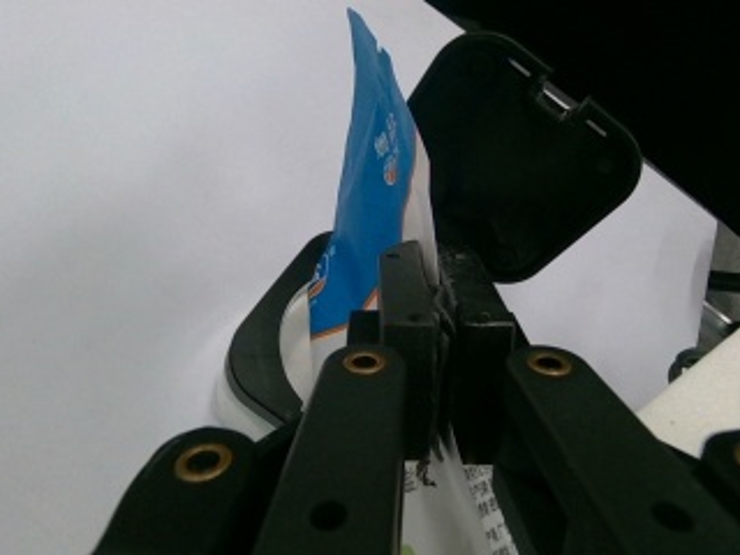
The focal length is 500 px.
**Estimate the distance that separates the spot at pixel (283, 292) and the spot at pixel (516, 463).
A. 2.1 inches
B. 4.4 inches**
B. 4.4 inches

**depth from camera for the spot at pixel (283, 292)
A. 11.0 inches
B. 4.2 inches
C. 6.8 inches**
C. 6.8 inches

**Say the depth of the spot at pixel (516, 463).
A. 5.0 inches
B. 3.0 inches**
B. 3.0 inches

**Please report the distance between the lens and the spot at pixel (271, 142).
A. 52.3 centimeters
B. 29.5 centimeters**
B. 29.5 centimeters

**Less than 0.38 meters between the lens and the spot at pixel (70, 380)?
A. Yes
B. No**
A. Yes

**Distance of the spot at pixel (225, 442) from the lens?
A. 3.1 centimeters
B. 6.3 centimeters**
B. 6.3 centimeters

